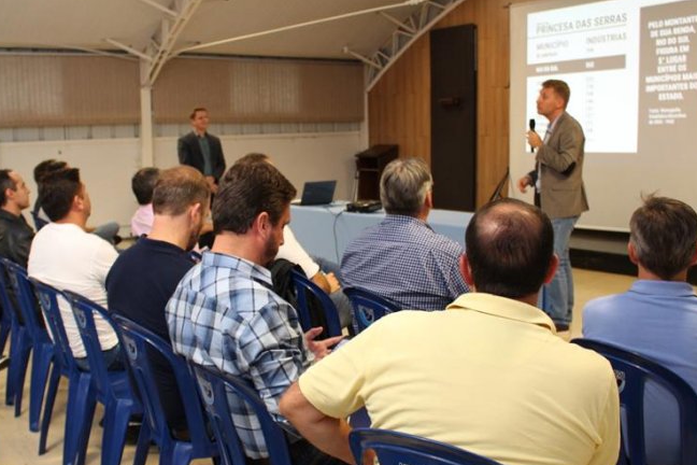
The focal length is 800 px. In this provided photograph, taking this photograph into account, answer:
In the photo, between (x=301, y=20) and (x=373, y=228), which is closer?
(x=373, y=228)

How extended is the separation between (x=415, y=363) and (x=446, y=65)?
922 cm

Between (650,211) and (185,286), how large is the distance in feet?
4.11

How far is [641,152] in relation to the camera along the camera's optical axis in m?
7.75

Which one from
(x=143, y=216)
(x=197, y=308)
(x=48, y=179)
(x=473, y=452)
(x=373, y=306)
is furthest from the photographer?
(x=143, y=216)

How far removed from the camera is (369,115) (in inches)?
469

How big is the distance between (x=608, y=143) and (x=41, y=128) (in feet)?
20.7

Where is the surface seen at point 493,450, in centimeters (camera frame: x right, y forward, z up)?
(24, 133, -36)

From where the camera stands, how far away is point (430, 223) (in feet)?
15.1

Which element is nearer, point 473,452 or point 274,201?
point 473,452

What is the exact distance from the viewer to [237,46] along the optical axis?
404 inches

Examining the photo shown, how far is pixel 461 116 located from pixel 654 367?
8.45 m

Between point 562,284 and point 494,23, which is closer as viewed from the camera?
point 562,284

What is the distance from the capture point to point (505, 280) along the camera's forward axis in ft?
4.91

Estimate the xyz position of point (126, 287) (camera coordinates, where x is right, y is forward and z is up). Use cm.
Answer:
(-74, 262, -18)

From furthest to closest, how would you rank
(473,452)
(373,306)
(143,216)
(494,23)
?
1. (494,23)
2. (143,216)
3. (373,306)
4. (473,452)

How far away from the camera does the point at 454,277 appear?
2726mm

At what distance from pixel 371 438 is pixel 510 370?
0.27 m

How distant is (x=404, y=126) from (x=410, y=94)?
0.45 m

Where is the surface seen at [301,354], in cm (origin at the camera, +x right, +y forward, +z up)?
(-12, 196, -30)

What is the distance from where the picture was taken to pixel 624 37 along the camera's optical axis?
7.71m

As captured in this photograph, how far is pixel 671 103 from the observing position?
747 centimetres

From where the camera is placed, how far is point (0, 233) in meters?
4.31
